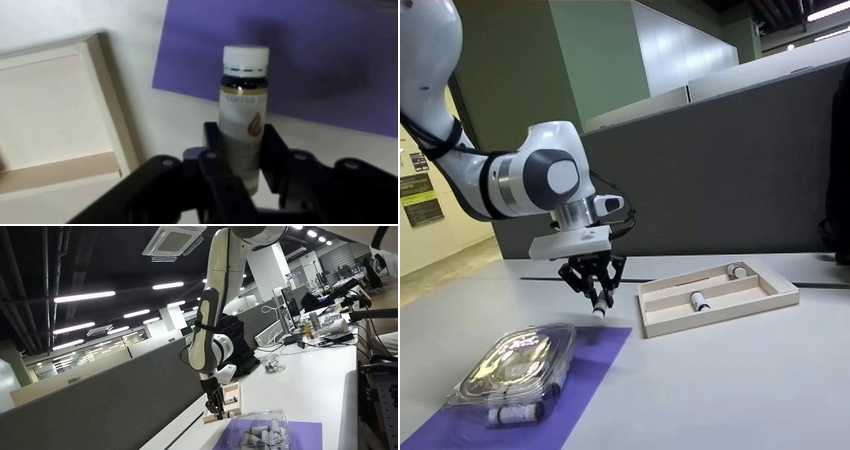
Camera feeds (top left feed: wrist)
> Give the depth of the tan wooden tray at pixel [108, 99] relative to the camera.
Approximately 190 mm.
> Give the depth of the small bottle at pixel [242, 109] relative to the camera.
Approximately 148 mm.
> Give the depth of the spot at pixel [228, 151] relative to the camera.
Approximately 156 mm.
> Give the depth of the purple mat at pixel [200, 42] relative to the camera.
Approximately 198 mm.
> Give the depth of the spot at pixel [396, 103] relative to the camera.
Approximately 225 mm.
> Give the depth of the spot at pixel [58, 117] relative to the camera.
Approximately 214 mm.
